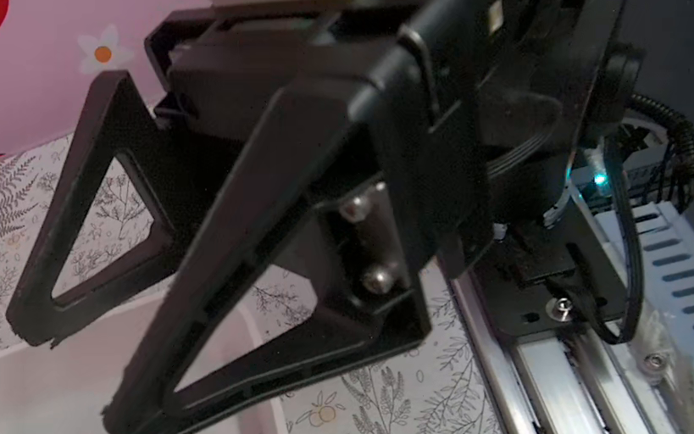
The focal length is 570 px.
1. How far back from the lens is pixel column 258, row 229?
0.115 meters.
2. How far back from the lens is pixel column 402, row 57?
0.126 meters.
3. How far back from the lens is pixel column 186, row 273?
0.117 meters.
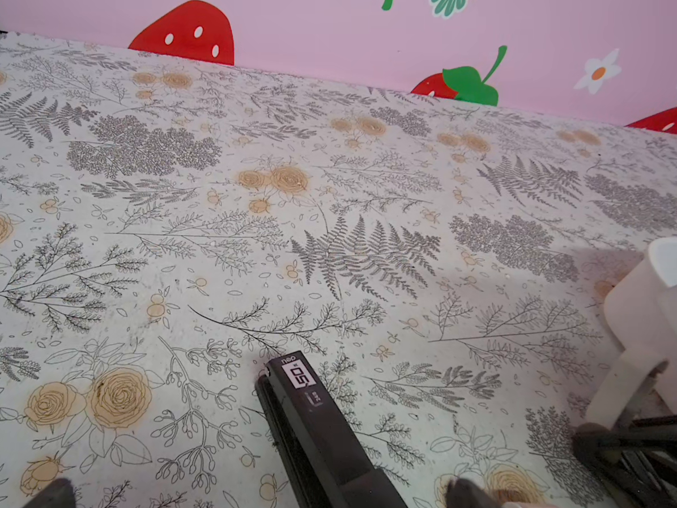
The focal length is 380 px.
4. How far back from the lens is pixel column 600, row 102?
0.754 meters.
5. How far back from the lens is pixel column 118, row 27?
0.514 meters.
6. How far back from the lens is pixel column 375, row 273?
0.357 meters.
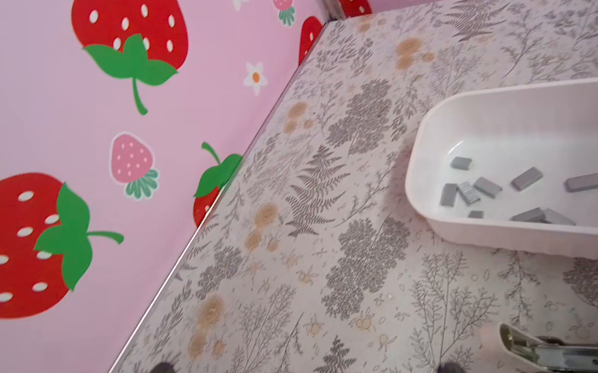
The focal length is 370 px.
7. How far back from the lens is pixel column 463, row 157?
0.440 meters.
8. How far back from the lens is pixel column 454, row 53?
0.561 meters.
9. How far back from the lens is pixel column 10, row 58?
0.441 meters.
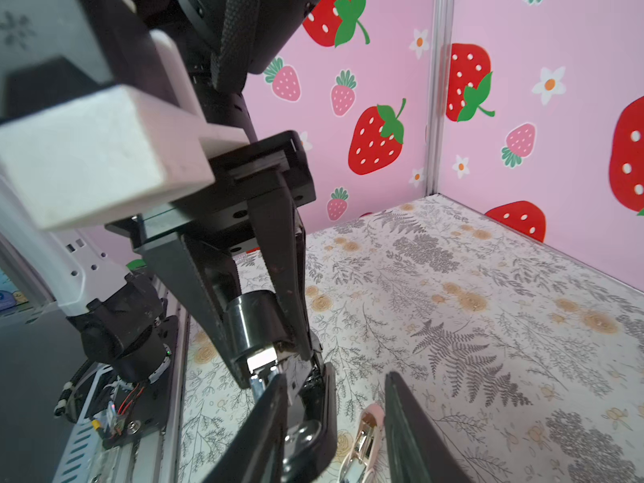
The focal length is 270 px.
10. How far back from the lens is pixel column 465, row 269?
0.524 meters.
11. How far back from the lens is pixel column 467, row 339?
0.401 meters.
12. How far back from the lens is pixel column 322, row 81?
0.635 meters.
